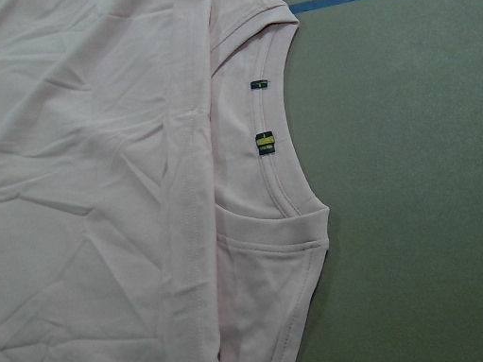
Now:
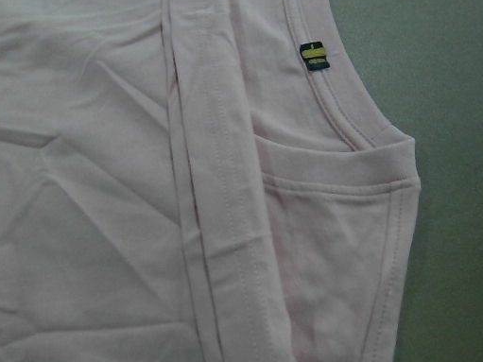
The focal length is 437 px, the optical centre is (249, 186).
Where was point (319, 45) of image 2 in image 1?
[270, 134]
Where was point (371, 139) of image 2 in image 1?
[297, 208]
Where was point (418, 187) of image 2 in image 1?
[325, 246]
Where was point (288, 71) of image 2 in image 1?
[247, 155]
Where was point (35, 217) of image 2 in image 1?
[77, 263]
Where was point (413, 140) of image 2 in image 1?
[327, 209]
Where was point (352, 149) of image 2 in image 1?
[283, 216]
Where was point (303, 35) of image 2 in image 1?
[260, 126]
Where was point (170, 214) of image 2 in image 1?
[156, 263]
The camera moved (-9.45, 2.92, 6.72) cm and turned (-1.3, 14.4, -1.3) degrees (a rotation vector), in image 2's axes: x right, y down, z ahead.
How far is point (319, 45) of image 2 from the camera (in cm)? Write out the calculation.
Match in image 1: (270, 134)
Lens distortion: small
With the camera's turn undone = (270, 134) rotated by (1.3, -14.4, 1.3) degrees = (160, 122)
Parallax in x = 160 - 319 = -159 px
Pixels from centre = 160 - 249 = -89 px
Depth = (focal length * move right - pixels from centre * move ahead) / parallax = (437 * (-9.45) - (-89) * 6.72) / (-159) = (-4129.65 - (-598.08)) / (-159) = -3531.57 / (-159) = 22.2 cm
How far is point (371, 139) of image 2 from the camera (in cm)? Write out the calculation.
Match in image 1: (297, 208)
Lens distortion: small
With the camera's turn undone = (297, 208) rotated by (1.3, -14.4, 1.3) degrees = (186, 198)
Parallax in x = 186 - 371 = -185 px
Pixels from centre = 186 - 249 = -63 px
Depth = (focal length * move right - pixels from centre * move ahead) / parallax = (437 * (-9.45) - (-63) * 6.72) / (-185) = (-4129.65 - (-423.36)) / (-185) = -3706.29 / (-185) = 20.0 cm
